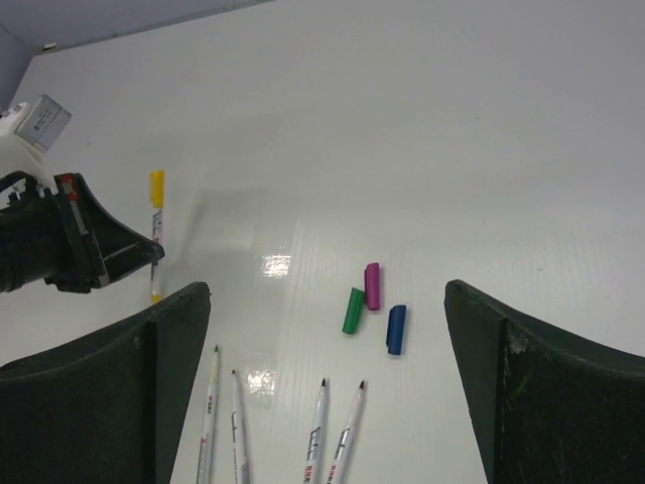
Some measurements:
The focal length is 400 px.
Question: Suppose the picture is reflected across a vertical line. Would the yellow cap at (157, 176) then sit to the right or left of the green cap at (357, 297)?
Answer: right

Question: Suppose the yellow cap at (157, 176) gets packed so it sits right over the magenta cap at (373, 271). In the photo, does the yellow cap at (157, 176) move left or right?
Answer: right

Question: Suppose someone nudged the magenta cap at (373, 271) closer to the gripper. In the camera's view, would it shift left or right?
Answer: left

